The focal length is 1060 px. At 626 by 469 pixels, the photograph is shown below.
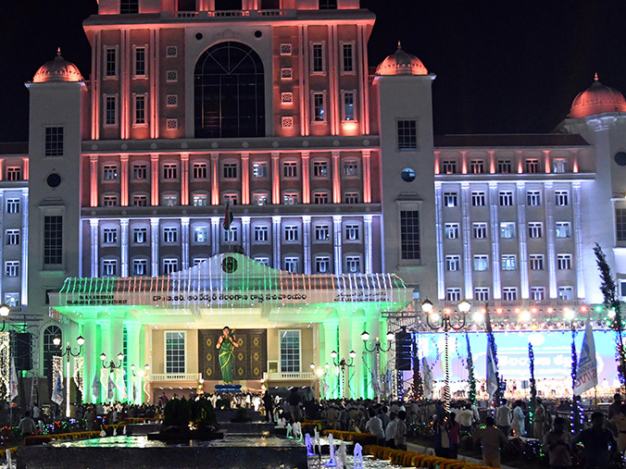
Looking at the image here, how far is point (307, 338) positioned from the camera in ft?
230

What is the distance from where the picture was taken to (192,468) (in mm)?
17398

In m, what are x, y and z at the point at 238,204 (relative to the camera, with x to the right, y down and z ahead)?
(-4.97, -1.97, 70.67)

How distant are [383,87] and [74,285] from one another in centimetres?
2472

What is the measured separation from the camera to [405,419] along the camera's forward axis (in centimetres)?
3063

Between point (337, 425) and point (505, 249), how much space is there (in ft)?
127

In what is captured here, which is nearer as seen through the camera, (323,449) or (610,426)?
(610,426)

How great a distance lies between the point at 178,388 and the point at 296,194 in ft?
49.3

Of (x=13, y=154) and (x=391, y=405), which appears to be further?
(x=13, y=154)

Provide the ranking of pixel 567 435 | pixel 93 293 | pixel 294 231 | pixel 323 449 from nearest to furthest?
pixel 567 435
pixel 323 449
pixel 93 293
pixel 294 231

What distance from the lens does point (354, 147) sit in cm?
7111

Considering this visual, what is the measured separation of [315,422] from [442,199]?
39.6 metres

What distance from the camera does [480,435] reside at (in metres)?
20.5

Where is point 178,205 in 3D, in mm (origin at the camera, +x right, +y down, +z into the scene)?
(-8922, -1908, 70062)

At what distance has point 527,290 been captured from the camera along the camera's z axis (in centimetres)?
7128

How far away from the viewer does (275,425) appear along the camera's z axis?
111 feet

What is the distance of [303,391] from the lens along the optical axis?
54.2m

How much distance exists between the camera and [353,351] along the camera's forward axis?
6125 cm

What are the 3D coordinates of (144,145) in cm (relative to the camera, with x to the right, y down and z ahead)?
(-1118, -592, 7033)

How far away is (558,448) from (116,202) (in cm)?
5790

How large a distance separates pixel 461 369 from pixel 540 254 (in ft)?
50.5

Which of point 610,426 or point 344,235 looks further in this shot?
point 344,235

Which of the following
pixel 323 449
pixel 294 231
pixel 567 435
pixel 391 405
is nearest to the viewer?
pixel 567 435
